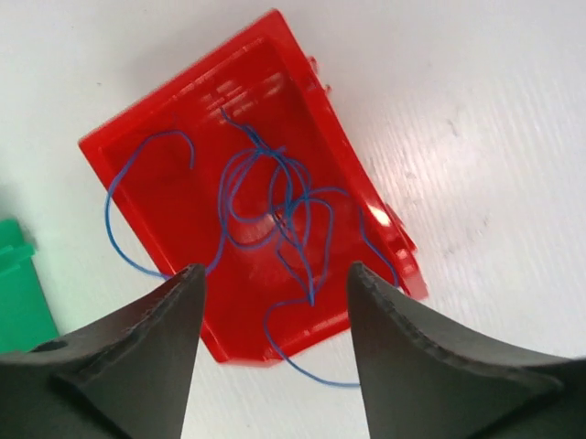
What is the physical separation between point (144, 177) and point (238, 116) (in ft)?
0.255

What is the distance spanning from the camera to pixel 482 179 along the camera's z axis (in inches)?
10.23

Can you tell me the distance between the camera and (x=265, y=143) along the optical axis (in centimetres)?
26.1

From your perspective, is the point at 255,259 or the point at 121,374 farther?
the point at 255,259

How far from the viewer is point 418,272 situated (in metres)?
0.198

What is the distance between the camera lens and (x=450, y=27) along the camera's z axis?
24.2cm

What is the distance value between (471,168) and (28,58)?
0.308 m

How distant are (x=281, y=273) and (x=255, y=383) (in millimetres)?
99

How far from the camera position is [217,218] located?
0.889ft

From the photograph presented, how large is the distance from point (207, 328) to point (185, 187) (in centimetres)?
9.7

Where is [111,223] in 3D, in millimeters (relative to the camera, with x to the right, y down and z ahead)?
(-136, 3, 286)

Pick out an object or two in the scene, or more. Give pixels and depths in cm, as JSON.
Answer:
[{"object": "red bin", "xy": [156, 197], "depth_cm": 22.0}]

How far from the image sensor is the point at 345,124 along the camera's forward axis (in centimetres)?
25.8

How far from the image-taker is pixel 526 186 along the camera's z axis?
0.849ft

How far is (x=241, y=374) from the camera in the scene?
1.009 ft

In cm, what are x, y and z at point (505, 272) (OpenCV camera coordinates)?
(14.4, 3.6, 27.3)

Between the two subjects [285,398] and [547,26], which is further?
[285,398]

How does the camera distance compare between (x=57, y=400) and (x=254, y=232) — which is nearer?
(x=57, y=400)
